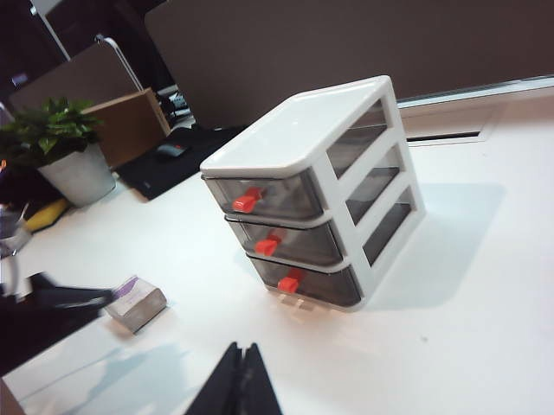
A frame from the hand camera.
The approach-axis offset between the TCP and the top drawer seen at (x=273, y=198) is 0.222 meters.
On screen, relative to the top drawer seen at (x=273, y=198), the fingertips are lower.
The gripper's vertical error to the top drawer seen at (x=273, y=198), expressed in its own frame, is 0.085 meters down.
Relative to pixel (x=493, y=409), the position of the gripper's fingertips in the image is higher.
